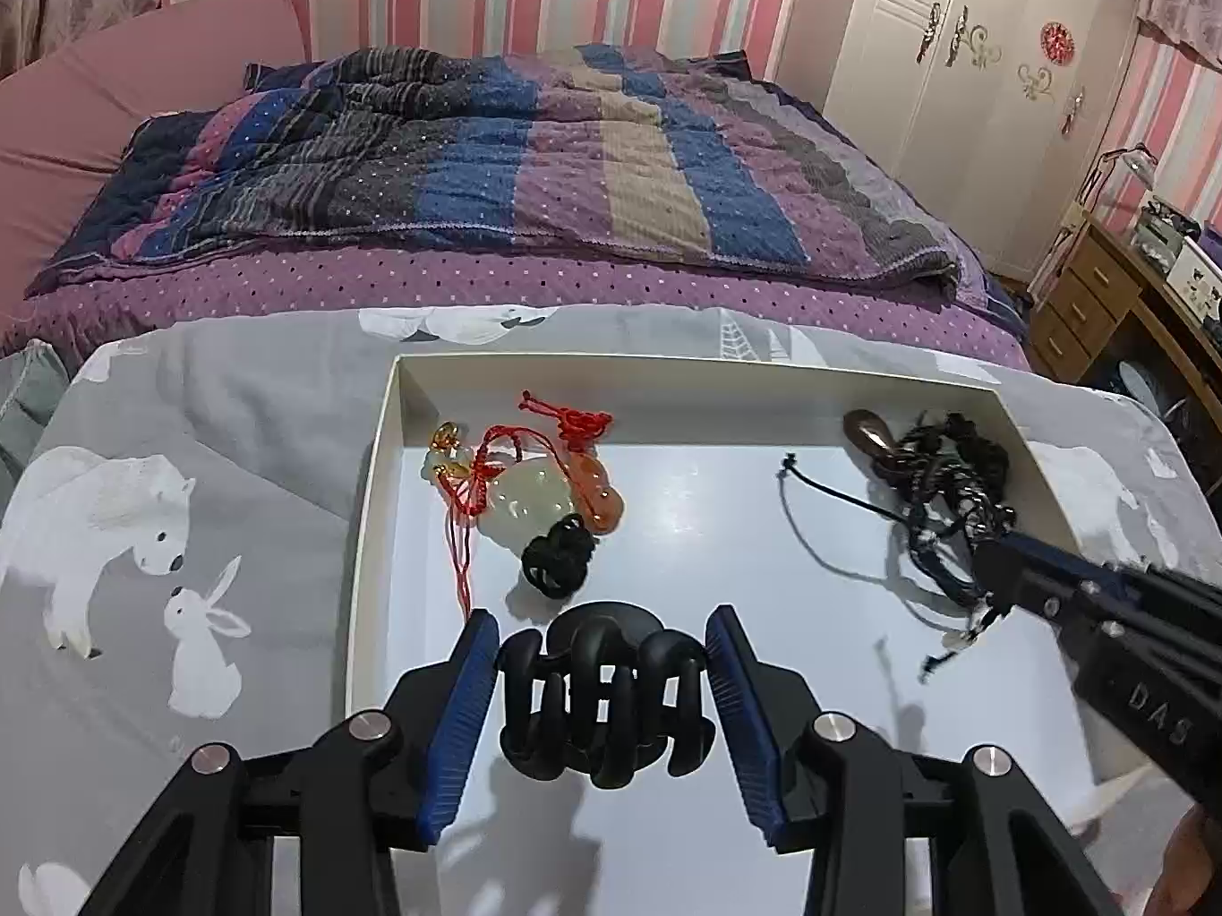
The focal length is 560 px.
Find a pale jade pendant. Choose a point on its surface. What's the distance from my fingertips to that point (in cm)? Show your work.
Where the fingertips would meet: at (597, 631), depth ~ 13.1 cm
Pale jade pendant: at (527, 500), depth ~ 20.8 cm
Forward = object depth - fingertip depth = 20.8 - 13.1 = 7.7 cm
Right of the fingertips ~ -2.7 cm
Down from the fingertips ~ -3.0 cm
Total distance = sqrt(forward**2 + right**2 + down**2) = sqrt(7.7**2 + (-2.7)**2 + (-3.0)**2) = 8.7 cm
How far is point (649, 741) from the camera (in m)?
0.10
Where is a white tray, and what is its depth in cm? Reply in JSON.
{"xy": [567, 908], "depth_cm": 13.5}
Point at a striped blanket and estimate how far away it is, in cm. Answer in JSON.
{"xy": [592, 148], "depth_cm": 99.6}
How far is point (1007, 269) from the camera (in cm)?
215.6
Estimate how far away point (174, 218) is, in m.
0.77
